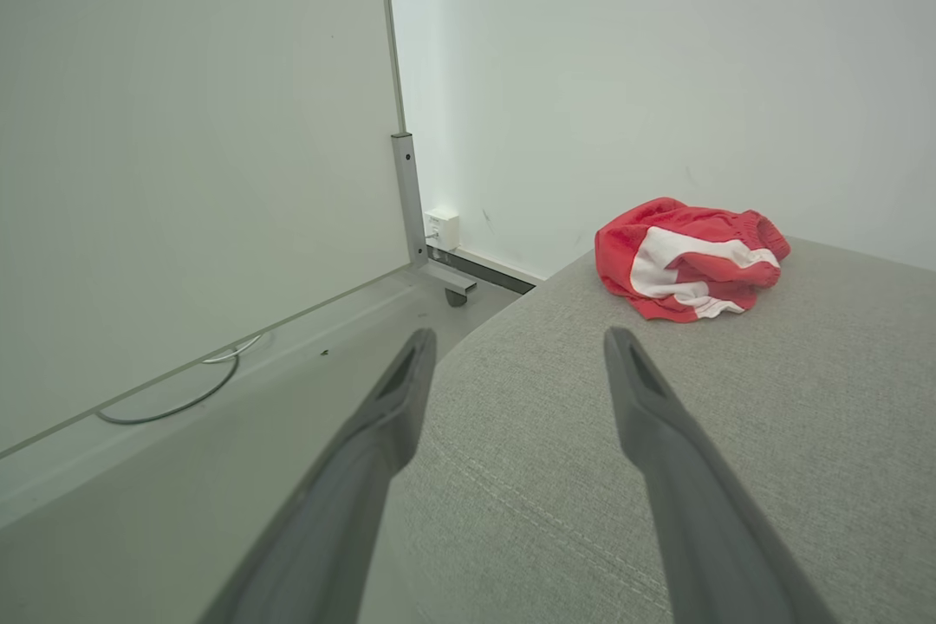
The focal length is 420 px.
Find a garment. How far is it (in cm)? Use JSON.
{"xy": [689, 258], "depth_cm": 32.6}
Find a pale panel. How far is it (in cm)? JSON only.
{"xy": [151, 191], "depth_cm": 61.0}
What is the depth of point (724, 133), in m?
0.66
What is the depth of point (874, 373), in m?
0.28
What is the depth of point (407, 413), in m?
0.08
